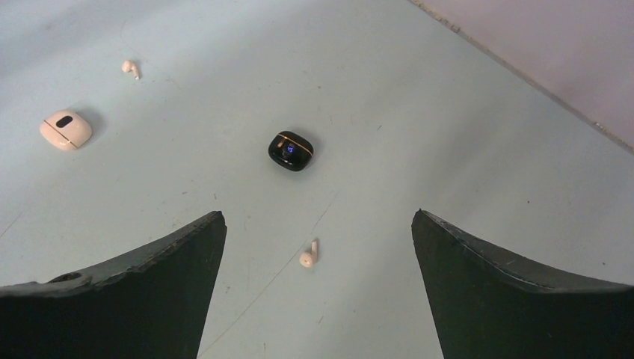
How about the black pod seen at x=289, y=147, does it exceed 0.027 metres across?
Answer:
yes
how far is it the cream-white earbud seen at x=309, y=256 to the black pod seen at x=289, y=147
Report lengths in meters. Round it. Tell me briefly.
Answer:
0.13 metres
